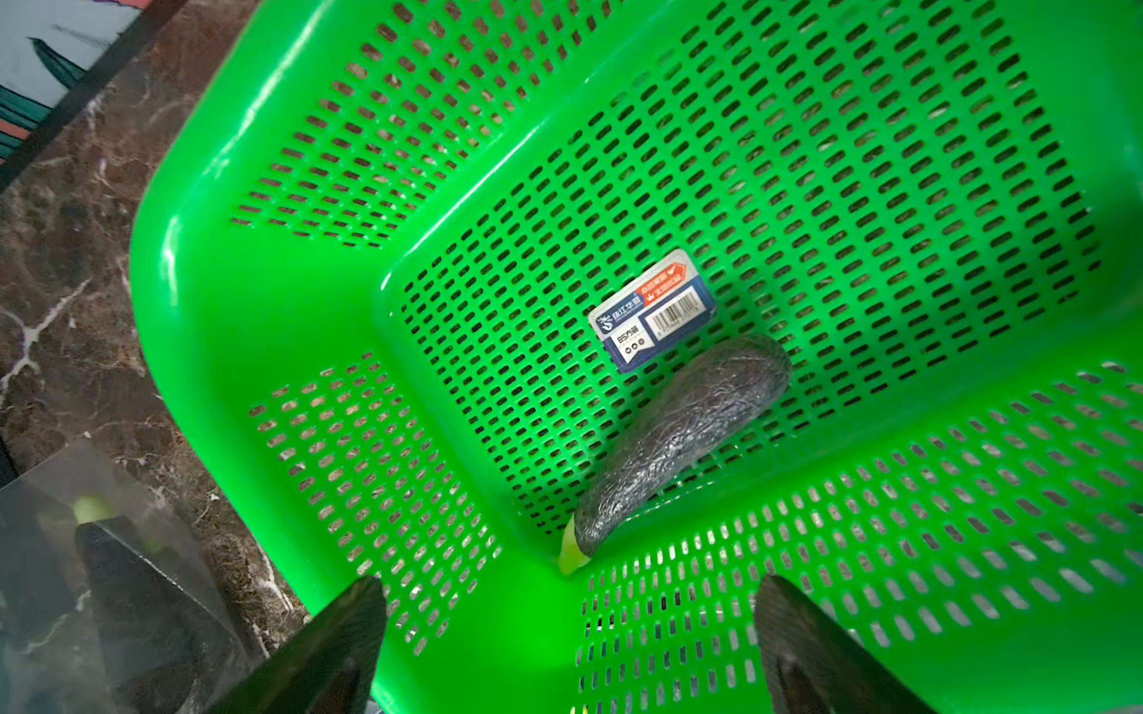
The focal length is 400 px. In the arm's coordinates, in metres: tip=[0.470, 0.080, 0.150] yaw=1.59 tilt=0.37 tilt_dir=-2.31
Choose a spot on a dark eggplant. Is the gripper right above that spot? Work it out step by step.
Dark eggplant: at (681, 431)
Where the gripper would land: (626, 435)
Error right in the image ≈ 0.024 m
Error up in the image ≈ 0.008 m
Image right, in the arm's axes = (cos(yaw), sin(yaw)) = (cos(1.59), sin(1.59)) = (-0.019, 1.000)
Image up, in the arm's axes = (-sin(yaw), cos(yaw)) = (-1.000, -0.019)
Move = error right * image right + error up * image up = 0.024 * (-0.019, 1.000) + 0.008 * (-1.000, -0.019) = (-0.008, 0.024) m
New position = tip + move = (0.470, 0.080) + (-0.008, 0.024) = (0.462, 0.104) m
Length of the move = sqrt((-0.008)^2 + 0.024^2) = 0.025 m
Lined up (within 0.02 m)? 0.025 >= 0.02, so no
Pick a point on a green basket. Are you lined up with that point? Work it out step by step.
Green basket: at (205, 310)
Where the gripper would land: (626, 435)
Error right in the image ≈ -0.161 m
Error up in the image ≈ 0.055 m
Image right, in the arm's axes = (cos(yaw), sin(yaw)) = (cos(1.59), sin(1.59)) = (-0.019, 1.000)
Image up, in the arm's axes = (-sin(yaw), cos(yaw)) = (-1.000, -0.019)
Move = error right * image right + error up * image up = -0.161 * (-0.019, 1.000) + 0.055 * (-1.000, -0.019) = (-0.052, -0.162) m
New position = tip + move = (0.470, 0.080) + (-0.052, -0.162) = (0.418, -0.082) m
Length of the move = sqrt((-0.052)^2 + (-0.162)^2) = 0.170 m
Lined up (within 0.02 m)? 0.170 >= 0.02, so no
